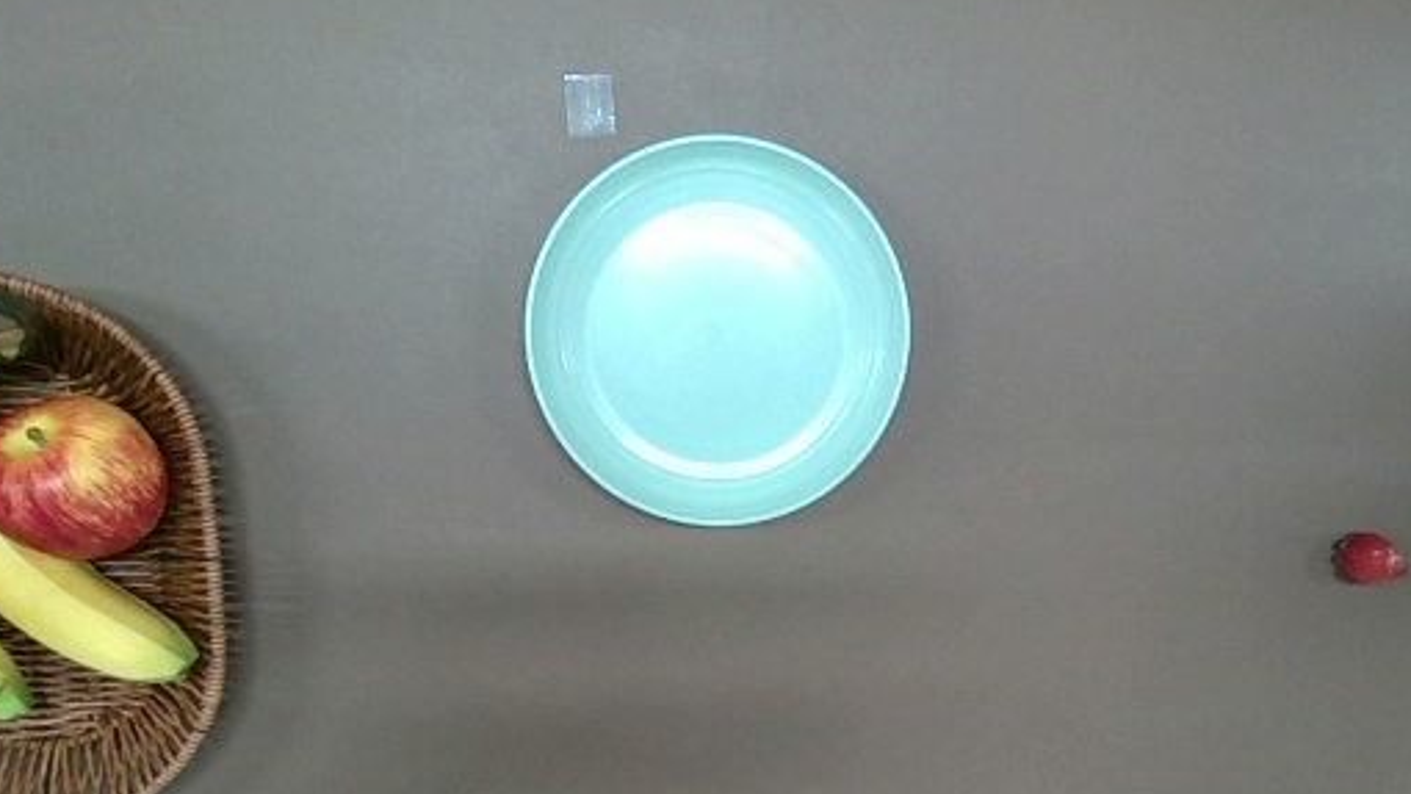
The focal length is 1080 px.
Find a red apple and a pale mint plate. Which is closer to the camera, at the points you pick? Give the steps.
Red apple: at (70, 479), depth ≈ 47.6 cm
Pale mint plate: at (715, 297), depth ≈ 56.4 cm
Compare the depths: 47.6 < 56.4
Closer: red apple
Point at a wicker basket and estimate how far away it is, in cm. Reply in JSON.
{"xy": [100, 742], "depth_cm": 55.1}
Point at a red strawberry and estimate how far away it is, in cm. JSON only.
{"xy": [1368, 560], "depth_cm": 61.8}
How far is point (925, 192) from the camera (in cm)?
57.5
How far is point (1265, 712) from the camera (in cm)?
65.5
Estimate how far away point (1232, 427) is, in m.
0.62
